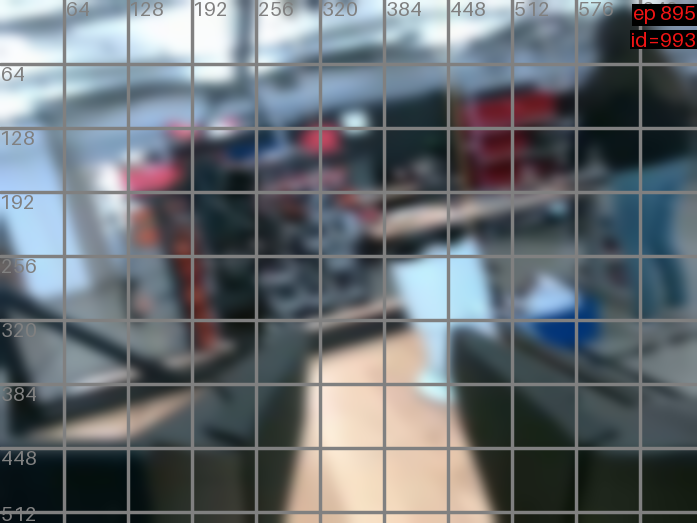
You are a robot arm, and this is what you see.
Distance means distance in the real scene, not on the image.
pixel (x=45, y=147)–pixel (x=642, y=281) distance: 18 ft.
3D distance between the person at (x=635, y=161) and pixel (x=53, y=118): 17 ft.
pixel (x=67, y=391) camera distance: 3 ft.
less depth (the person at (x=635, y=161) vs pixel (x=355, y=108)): The person at (x=635, y=161).
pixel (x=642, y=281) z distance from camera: 8 ft.
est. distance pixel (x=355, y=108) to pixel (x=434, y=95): 3 ft.
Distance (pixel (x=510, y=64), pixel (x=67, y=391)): 17 ft.
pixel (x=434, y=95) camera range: 16 ft.
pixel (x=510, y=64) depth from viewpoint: 16 ft.
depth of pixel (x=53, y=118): 16 ft.
